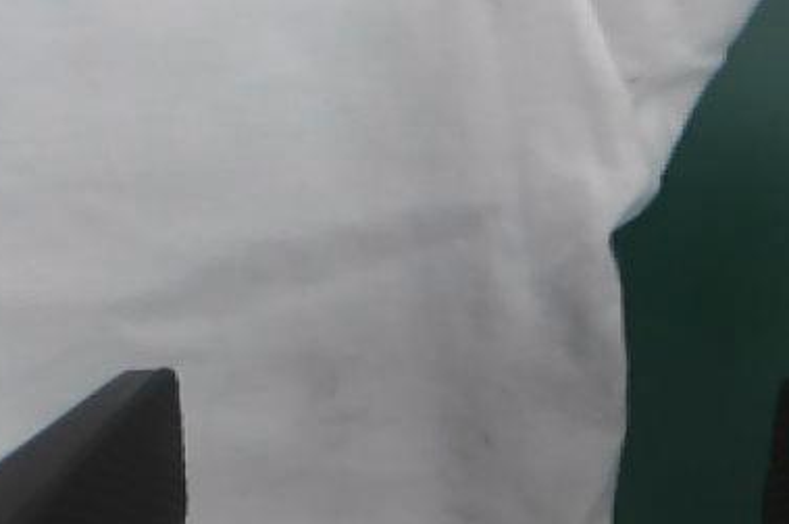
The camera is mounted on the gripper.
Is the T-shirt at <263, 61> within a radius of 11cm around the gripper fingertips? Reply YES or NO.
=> YES
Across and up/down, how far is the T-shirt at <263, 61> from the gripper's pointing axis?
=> left 3.2cm, then up 3.5cm
